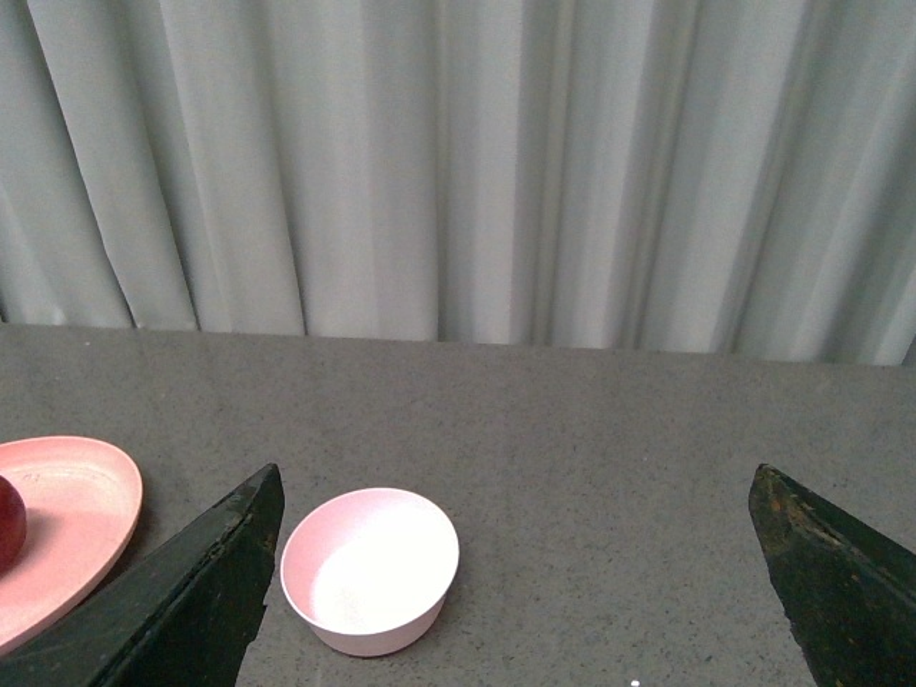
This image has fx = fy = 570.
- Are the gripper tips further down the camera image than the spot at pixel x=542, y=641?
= no
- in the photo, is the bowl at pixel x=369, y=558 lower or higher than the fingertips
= lower
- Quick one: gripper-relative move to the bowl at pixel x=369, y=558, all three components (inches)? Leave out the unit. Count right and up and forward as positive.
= [-3.0, -11.3, +8.8]
